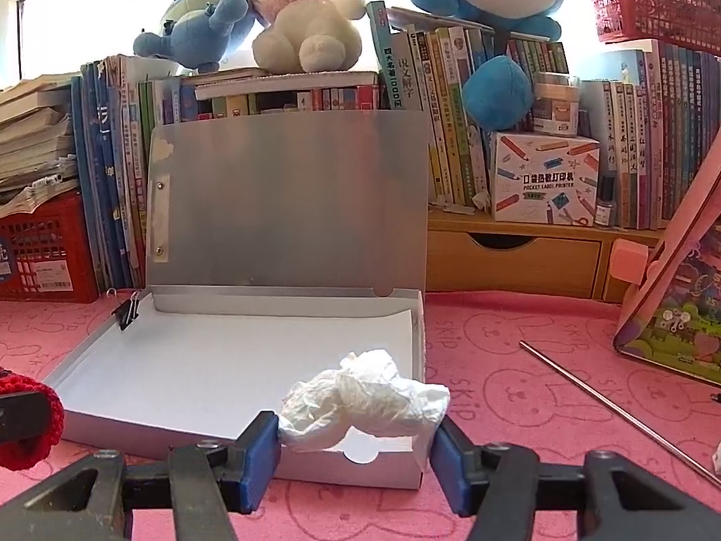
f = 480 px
**Question:** If the camera wanted to lean toward the pink rabbit-print cloth seen at <505, 394>, which way would it lean, right or left?
**Answer:** right

**Question:** Of right or left, which half of the picture contains the part of the pink rabbit-print cloth seen at <505, 394>?
**Answer:** right

**Question:** If a level laser beam moves downward across the image from its top, which of the box lid or the white tissue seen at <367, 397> does it cross first?
**Answer:** the box lid

